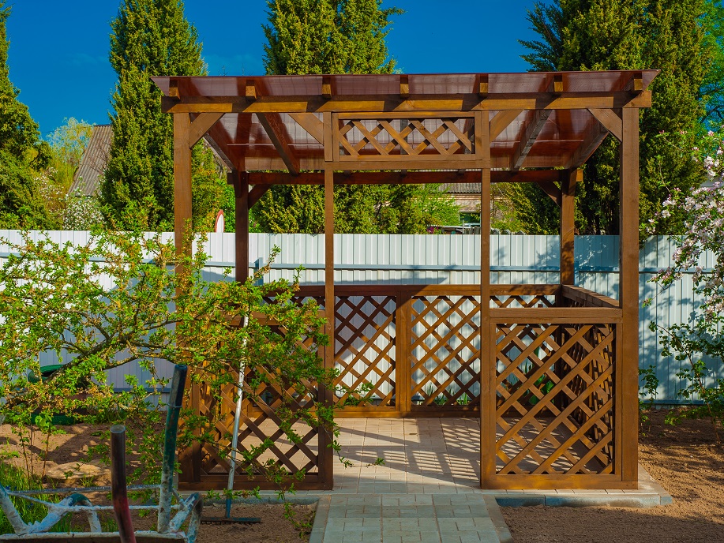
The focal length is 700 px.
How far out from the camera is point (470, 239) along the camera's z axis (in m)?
7.27

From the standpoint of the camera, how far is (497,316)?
4198 millimetres

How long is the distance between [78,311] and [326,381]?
4.32 feet

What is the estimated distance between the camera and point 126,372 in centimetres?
715

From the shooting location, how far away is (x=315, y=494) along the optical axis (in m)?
4.27

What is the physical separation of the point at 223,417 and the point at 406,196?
9201mm

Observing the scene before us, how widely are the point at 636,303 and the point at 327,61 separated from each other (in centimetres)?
779

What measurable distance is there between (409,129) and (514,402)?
6.04 feet

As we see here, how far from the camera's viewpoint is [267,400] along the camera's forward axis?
6802 millimetres

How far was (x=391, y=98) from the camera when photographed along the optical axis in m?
4.15

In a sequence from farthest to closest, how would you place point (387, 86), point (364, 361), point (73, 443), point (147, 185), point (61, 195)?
point (61, 195) > point (147, 185) > point (364, 361) > point (73, 443) > point (387, 86)

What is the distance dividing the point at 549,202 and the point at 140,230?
660 centimetres

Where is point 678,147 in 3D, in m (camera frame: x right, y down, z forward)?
(3.38, -1.33, 7.44)

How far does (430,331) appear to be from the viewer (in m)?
6.62

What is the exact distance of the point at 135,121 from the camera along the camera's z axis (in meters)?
12.7

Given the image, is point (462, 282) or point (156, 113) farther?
point (156, 113)

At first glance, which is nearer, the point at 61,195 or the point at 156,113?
the point at 156,113

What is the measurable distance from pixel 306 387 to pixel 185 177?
1472mm

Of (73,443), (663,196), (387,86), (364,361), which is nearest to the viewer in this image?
(387,86)

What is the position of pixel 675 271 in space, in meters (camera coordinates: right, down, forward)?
(3.01, 0.00, 6.67)

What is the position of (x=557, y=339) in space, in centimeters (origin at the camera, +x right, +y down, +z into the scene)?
(177, 62, 630)

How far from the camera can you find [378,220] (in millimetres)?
13009

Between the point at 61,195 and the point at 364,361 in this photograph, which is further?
the point at 61,195
